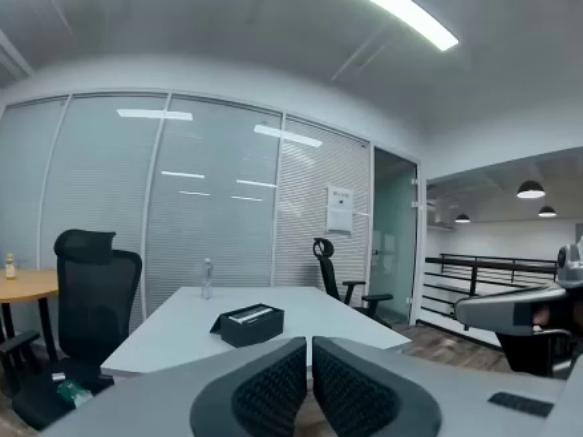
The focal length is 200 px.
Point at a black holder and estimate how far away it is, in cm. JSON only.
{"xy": [263, 328], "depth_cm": 64.5}
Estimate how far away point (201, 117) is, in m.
1.498
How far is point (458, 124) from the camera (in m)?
2.175
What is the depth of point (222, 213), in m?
1.601
